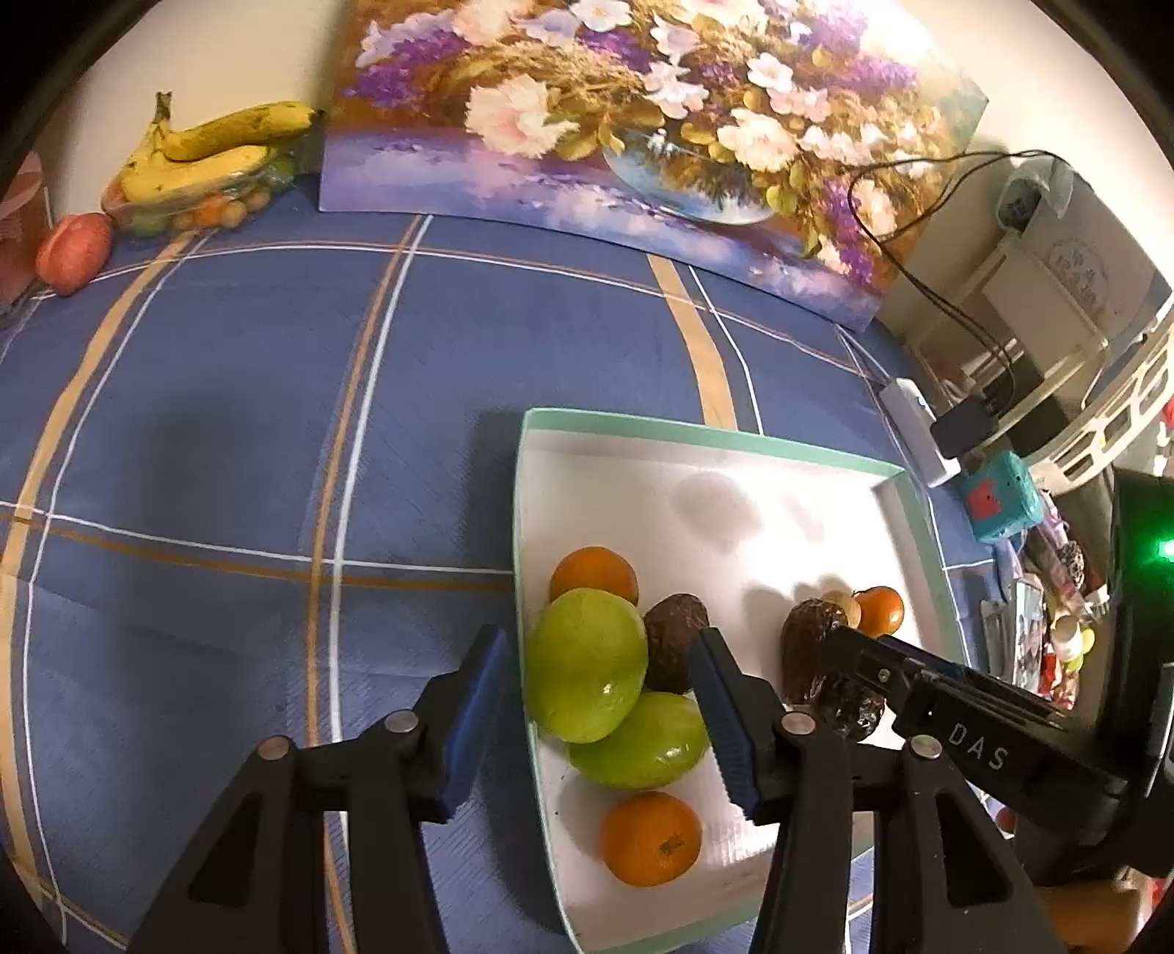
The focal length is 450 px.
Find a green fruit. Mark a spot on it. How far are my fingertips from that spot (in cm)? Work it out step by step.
Where the fingertips would meet: at (592, 633), depth: about 13.1 cm
Green fruit: at (588, 647), depth: about 12.8 cm
Forward = object depth - fingertip depth = 12.8 - 13.1 = -0.3 cm
Right of the fingertips: about -0.1 cm
Down from the fingertips: about 0.4 cm
Distance = sqrt(forward^2 + right^2 + down^2) = sqrt((-0.3)^2 + (-0.1)^2 + 0.4^2) = 0.5 cm
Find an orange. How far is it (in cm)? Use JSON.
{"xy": [650, 839], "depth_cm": 12.5}
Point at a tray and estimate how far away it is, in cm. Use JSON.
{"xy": [756, 525], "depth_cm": 24.3}
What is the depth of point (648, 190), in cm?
30.2
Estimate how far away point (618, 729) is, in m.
0.139
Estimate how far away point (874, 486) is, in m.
0.302
